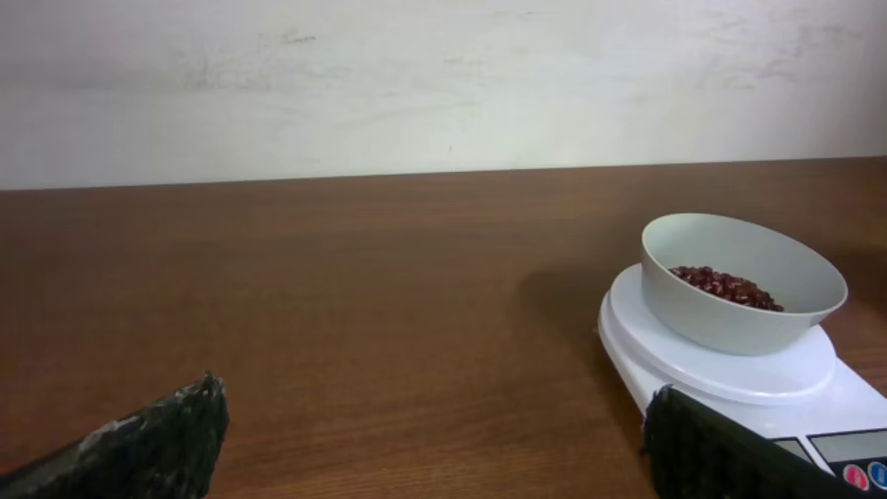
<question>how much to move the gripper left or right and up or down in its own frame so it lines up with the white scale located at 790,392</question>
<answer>Right by 20.7 cm, then down by 12.1 cm.</answer>
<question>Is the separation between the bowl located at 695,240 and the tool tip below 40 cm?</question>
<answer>Yes.</answer>
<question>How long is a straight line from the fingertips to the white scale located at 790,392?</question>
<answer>27.4 cm.</answer>
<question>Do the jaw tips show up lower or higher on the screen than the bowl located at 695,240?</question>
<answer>Lower.</answer>
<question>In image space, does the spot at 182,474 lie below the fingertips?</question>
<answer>Yes.</answer>
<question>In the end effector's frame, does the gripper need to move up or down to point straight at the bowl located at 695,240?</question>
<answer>Down.</answer>
